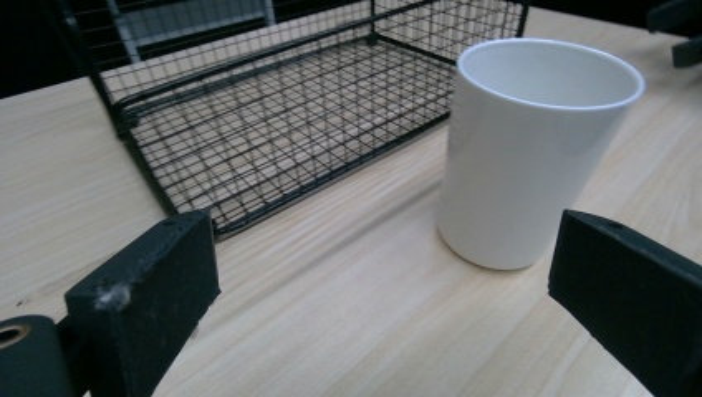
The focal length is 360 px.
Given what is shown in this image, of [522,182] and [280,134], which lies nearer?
[522,182]

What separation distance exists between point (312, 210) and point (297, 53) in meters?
0.27

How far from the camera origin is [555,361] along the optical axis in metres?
0.16

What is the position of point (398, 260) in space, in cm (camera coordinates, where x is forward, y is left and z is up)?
(20.5, -2.7, -3.5)

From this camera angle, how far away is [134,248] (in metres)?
0.07

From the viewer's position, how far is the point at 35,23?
4.325 feet

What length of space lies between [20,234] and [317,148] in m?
0.20

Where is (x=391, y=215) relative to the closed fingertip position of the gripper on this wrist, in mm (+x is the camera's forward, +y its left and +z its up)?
(119, -16, -4)

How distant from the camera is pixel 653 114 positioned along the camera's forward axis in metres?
0.31

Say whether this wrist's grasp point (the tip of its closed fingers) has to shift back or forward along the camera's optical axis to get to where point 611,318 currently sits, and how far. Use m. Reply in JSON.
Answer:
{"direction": "back", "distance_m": 0.037}

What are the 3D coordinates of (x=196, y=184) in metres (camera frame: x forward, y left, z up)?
(0.256, 0.110, 0.010)

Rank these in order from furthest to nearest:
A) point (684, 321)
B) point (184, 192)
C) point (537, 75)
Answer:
point (184, 192) → point (537, 75) → point (684, 321)

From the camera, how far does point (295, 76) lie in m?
0.39

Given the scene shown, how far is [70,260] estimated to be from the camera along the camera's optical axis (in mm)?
213

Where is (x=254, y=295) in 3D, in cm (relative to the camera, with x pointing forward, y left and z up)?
(19.1, 5.2, -5.1)

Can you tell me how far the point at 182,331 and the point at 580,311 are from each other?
90 millimetres

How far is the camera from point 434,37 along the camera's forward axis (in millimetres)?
470

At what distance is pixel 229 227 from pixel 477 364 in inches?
6.10

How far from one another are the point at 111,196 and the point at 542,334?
284mm

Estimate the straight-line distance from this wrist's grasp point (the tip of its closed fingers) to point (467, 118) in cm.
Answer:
6.9

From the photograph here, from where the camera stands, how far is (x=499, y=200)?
0.16m

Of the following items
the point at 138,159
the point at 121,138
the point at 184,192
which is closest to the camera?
the point at 184,192

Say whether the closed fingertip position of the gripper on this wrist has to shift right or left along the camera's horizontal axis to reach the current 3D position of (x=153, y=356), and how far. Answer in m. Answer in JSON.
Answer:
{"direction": "left", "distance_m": 0.044}

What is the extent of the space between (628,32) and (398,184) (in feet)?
1.44

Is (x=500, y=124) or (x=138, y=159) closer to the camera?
(x=500, y=124)

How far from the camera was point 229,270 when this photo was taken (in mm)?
203

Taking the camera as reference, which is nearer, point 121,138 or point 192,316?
point 192,316
